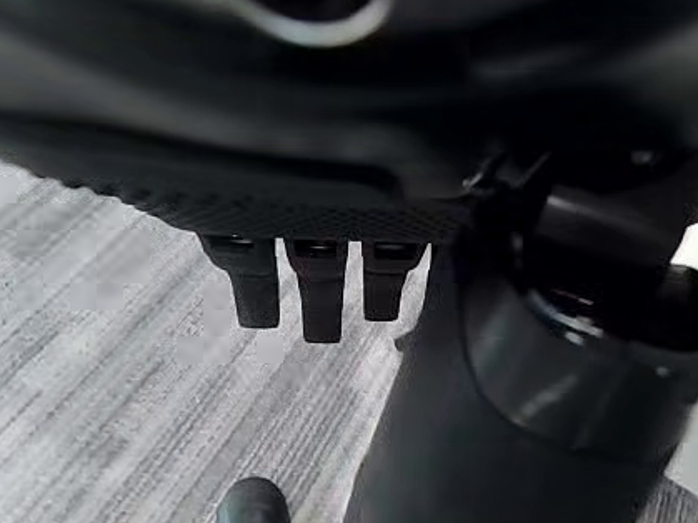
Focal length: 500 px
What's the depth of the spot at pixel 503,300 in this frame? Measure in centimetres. 7.1 centimetres.
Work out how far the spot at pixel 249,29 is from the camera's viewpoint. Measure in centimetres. 5.3 centimetres.
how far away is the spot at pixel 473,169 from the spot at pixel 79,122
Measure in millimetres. 46 millimetres.
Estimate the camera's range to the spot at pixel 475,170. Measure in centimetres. 6.6 centimetres.
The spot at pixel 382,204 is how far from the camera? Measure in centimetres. 7.2 centimetres.
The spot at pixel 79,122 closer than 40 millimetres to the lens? No.
